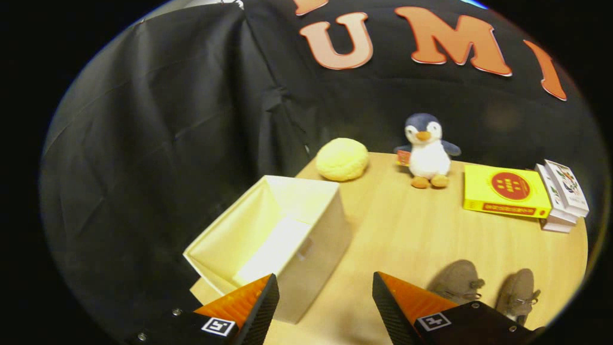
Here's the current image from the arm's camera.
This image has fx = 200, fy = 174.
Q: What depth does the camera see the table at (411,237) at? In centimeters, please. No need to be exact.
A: 36
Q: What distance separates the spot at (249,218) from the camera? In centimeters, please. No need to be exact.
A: 41
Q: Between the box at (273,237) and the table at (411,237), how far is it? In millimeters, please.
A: 324
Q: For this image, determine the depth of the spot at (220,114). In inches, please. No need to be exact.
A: 29
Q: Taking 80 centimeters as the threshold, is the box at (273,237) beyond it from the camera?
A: no
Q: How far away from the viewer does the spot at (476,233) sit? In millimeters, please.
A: 292
